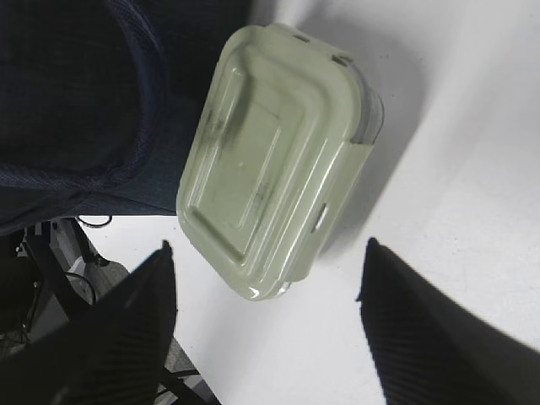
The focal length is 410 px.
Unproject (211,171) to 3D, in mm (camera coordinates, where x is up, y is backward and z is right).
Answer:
(9, -251, -37)

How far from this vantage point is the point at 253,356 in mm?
324

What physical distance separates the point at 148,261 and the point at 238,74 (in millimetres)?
149

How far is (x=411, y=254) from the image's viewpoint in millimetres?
232

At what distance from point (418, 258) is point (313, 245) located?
6.0 cm

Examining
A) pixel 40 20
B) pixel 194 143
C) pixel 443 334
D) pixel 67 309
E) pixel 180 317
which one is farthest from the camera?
pixel 67 309

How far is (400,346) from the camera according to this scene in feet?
0.302

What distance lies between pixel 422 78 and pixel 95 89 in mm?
171

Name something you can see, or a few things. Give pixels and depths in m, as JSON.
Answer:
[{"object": "box", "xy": [270, 161], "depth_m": 0.218}]

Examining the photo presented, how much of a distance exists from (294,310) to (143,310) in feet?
0.702

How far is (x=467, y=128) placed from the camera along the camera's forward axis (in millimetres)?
208

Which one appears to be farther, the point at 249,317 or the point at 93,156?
the point at 249,317

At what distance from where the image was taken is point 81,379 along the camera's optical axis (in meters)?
0.062

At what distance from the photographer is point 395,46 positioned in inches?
9.15

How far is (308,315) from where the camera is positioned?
284 mm

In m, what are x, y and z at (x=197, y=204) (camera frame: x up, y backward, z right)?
(-0.011, -0.261, -0.047)

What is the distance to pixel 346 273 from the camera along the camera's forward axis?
262 millimetres

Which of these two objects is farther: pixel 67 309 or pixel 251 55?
pixel 67 309
